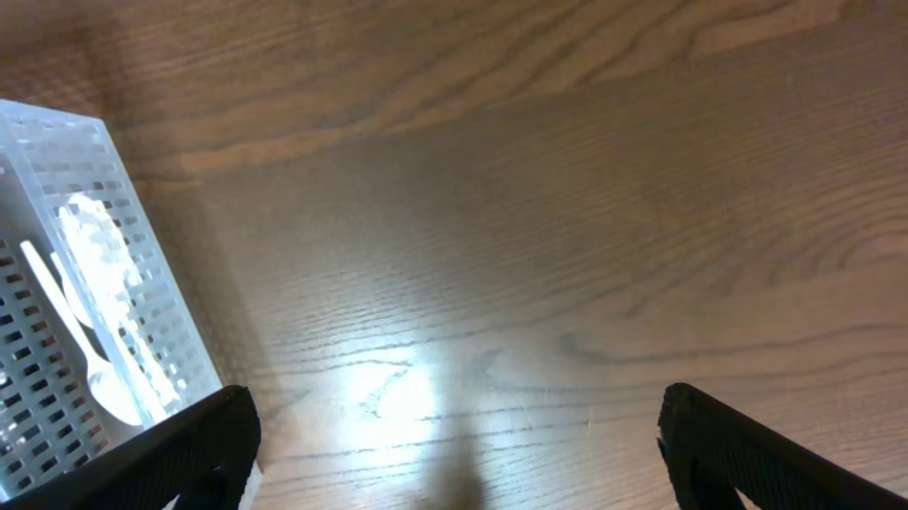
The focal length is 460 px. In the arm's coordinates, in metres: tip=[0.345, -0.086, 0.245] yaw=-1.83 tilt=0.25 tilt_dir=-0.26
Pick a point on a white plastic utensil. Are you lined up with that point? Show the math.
White plastic utensil: at (108, 390)
Spot straight below the gripper: (452, 238)
Error right in the picture: about -0.278 m
Error up in the picture: about -0.123 m
Picture right, in the arm's axes = (cos(yaw), sin(yaw)) = (cos(-1.83), sin(-1.83)) = (-0.256, -0.967)
Picture up, in the arm's axes = (-sin(yaw), cos(yaw)) = (0.967, -0.256)
Move = error right * picture right + error up * picture up = -0.278 * (-0.256, -0.967) + (-0.123) * (0.967, -0.256) = (-0.048, 0.300) m
Target = tip + move = (0.345, -0.086) + (-0.048, 0.300) = (0.297, 0.214) m
Distance to move = sqrt((-0.048)^2 + 0.300^2) = 0.304 m
Lined up (within 0.02 m)? 0.304 >= 0.02, so no
